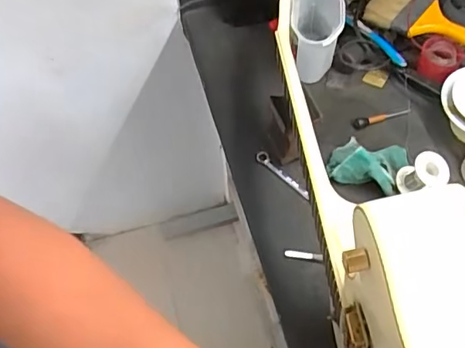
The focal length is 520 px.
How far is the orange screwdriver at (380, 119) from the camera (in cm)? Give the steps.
Edge pixels: (352, 125), (410, 110)
True span across the view ≈ 9.6 cm
Span in pixels = sqrt((410 - 352)^2 + (125 - 110)^2) = 60 px
Depth = focal length * true span / span in pixels = 520 * 9.6 / 60 = 83.2 cm
